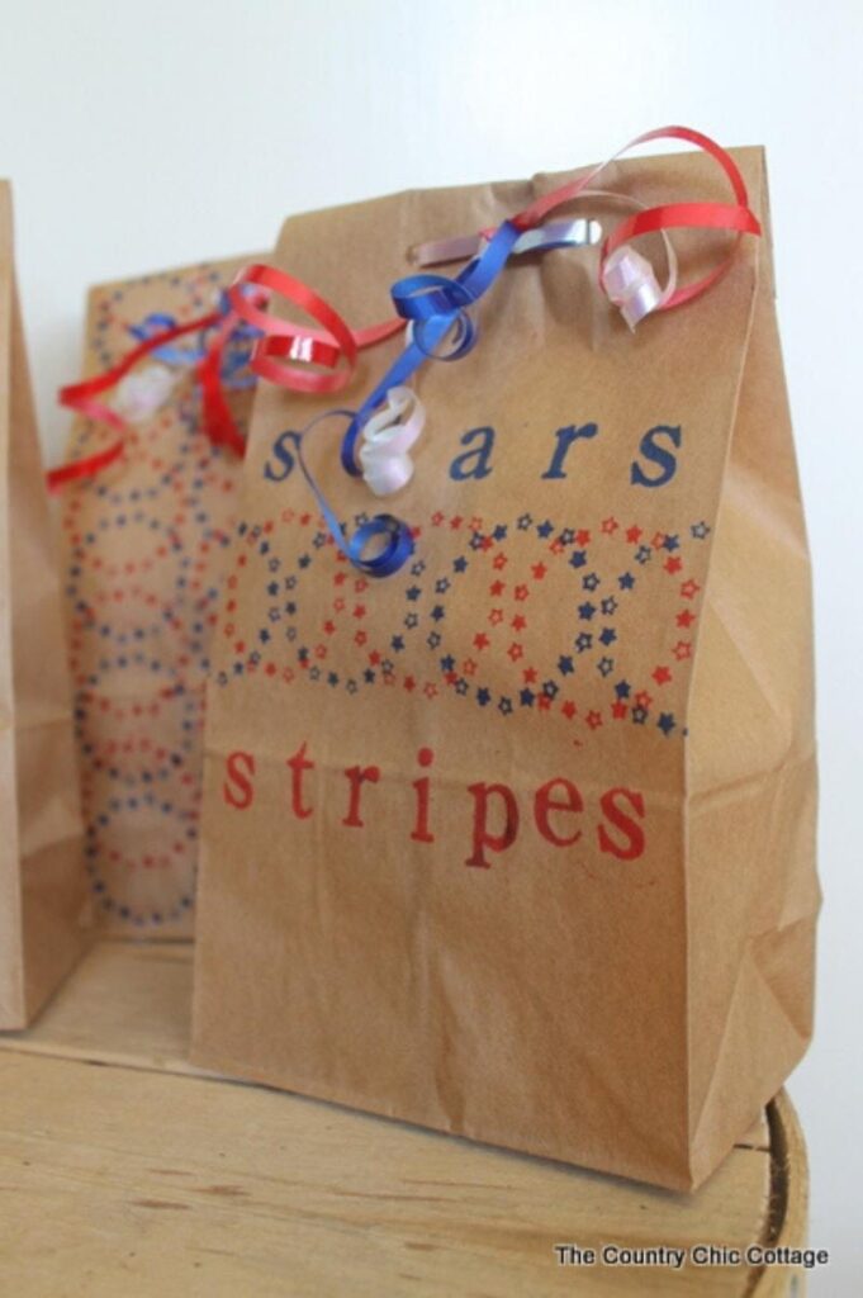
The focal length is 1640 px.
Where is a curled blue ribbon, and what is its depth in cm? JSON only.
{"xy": [425, 342], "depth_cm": 46.0}
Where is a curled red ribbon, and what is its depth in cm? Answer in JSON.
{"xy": [663, 212], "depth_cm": 42.8}
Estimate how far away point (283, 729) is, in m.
0.474
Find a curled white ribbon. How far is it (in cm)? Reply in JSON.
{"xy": [392, 441], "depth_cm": 46.1}
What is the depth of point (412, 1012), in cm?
45.1
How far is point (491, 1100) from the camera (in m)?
0.438
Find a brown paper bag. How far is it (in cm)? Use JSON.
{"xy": [529, 718], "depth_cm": 43.1}
